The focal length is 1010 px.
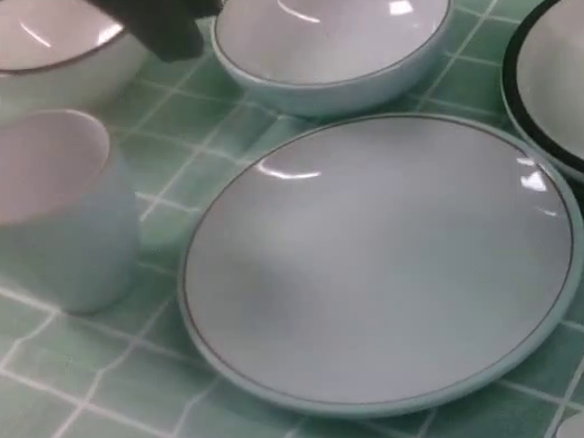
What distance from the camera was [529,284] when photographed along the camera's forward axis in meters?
0.424

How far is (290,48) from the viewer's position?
58.8cm

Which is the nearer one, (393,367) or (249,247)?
(393,367)

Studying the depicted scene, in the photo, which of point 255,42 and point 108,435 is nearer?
point 108,435

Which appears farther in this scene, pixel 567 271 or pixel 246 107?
pixel 246 107

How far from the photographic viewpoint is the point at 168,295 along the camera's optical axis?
1.597 ft

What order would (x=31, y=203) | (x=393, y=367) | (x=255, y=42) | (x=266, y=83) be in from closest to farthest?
1. (x=393, y=367)
2. (x=31, y=203)
3. (x=266, y=83)
4. (x=255, y=42)

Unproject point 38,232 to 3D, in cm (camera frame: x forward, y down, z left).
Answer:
(43.6, 0.6, 10.1)

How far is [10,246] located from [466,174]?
0.668ft

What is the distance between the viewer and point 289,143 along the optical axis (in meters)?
0.514

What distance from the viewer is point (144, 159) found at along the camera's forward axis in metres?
0.562

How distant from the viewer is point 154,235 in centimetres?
51.8

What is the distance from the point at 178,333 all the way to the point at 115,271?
40 millimetres

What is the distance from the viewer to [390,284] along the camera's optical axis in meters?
0.452

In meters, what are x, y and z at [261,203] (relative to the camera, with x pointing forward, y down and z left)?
(0.497, -0.007, 0.014)

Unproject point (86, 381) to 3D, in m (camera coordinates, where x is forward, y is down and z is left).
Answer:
(0.461, 0.072, 0.089)

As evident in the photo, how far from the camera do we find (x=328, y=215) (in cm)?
48.9

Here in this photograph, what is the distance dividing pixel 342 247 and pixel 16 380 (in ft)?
0.511

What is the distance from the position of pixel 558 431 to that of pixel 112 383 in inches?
7.96

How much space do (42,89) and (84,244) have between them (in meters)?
0.132

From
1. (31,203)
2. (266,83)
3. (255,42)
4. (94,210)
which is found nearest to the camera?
(94,210)

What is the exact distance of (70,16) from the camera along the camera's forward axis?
24.30 inches
